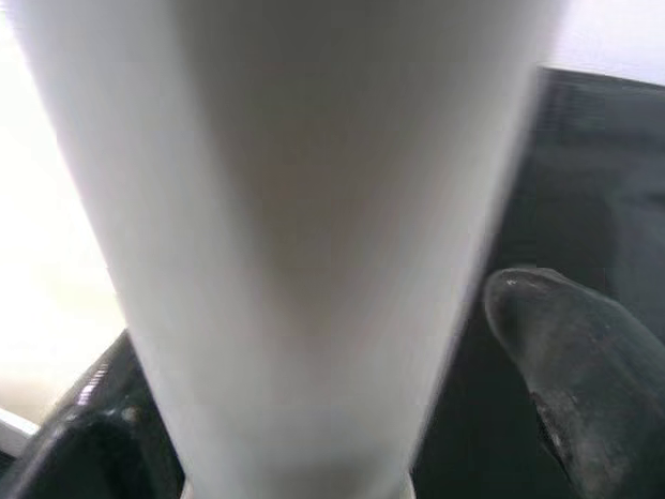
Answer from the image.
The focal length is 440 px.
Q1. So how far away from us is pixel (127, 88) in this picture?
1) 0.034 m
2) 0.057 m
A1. 1)

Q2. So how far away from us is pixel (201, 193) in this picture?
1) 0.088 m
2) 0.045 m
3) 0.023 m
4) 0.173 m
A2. 2)

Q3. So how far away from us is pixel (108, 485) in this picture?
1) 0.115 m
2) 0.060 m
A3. 2)

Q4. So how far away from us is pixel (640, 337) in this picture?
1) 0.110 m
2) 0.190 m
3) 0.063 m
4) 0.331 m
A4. 3)

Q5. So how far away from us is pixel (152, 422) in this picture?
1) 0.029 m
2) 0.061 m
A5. 2)

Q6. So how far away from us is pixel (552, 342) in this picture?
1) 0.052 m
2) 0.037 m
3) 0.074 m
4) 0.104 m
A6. 3)

